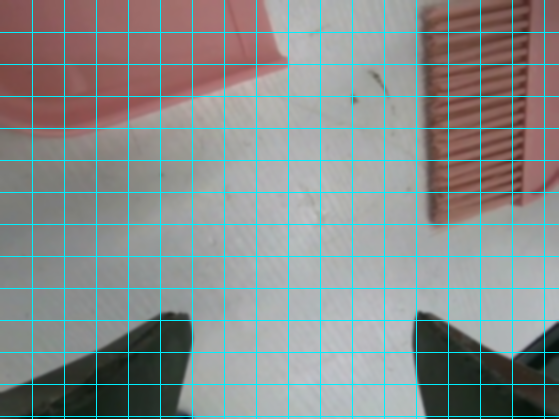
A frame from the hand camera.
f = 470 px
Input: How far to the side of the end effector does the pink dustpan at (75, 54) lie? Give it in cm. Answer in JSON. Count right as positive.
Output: {"right_cm": -8.6}
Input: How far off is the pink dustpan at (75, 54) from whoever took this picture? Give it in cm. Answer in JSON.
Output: {"estimate_cm": 18.0}
